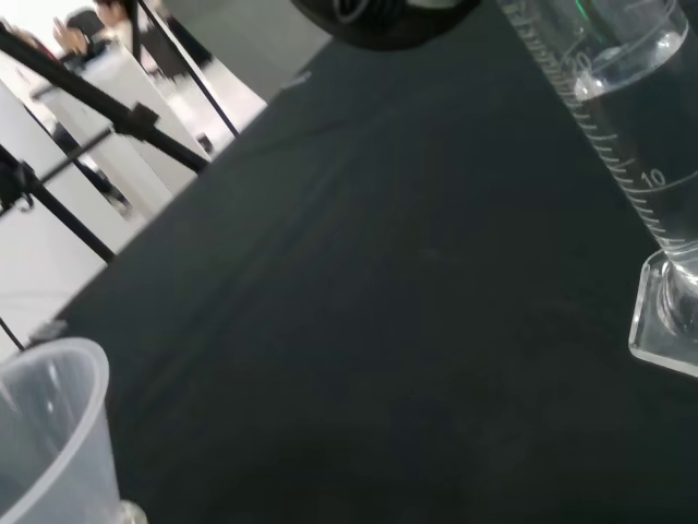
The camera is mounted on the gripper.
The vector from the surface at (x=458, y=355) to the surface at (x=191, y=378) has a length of 7 inches.
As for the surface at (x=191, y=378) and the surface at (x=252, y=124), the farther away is the surface at (x=252, y=124).
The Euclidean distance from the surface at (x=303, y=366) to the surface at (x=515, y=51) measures 12 inches.
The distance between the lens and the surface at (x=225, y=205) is 23 inches.
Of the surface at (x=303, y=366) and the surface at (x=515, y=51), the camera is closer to the surface at (x=303, y=366).
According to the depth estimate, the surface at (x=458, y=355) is 11 inches from the camera.
